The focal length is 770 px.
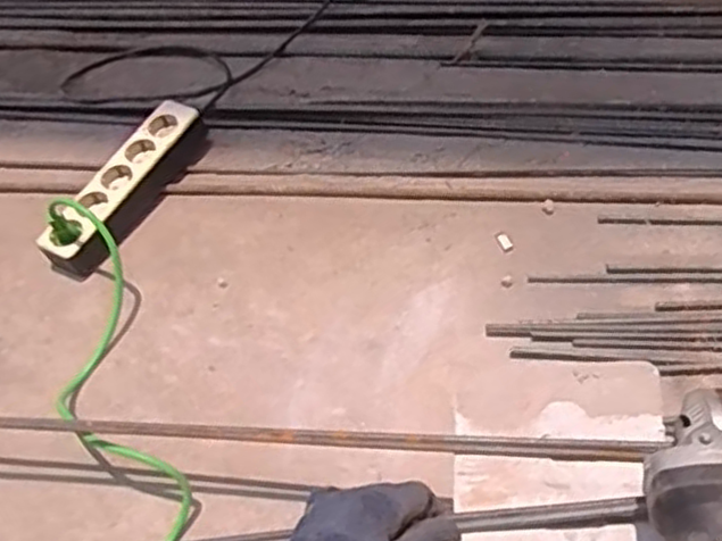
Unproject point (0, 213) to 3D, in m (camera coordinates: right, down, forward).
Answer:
(-0.456, -0.073, 1.049)

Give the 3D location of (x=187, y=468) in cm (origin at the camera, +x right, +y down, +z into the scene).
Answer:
(-16.3, 18.9, 75.8)

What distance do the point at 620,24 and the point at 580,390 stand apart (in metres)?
0.67

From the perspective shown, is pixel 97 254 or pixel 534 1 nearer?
pixel 97 254

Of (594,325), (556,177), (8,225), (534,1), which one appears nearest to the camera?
(594,325)

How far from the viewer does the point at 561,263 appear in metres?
0.82

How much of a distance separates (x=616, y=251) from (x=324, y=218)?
0.34 metres

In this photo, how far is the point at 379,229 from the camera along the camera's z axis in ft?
2.97

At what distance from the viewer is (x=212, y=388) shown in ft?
2.67

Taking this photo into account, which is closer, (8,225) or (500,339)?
(500,339)

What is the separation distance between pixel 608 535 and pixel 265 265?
0.50 meters

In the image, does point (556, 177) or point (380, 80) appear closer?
point (556, 177)

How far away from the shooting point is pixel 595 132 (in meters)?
0.93

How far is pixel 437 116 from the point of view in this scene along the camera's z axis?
100.8 centimetres

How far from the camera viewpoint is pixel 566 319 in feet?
2.54

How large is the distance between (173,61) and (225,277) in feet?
1.47

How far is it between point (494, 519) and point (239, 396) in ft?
1.07

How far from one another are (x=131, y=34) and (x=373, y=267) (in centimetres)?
65.8

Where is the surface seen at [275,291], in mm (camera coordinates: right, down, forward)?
(-92, 24, 875)

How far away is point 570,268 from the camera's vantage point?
2.684 ft

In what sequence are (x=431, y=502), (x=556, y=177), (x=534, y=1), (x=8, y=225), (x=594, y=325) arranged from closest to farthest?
(x=431, y=502) < (x=594, y=325) < (x=556, y=177) < (x=8, y=225) < (x=534, y=1)

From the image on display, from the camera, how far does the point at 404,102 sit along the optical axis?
3.416 feet

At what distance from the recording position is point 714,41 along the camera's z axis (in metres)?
1.01
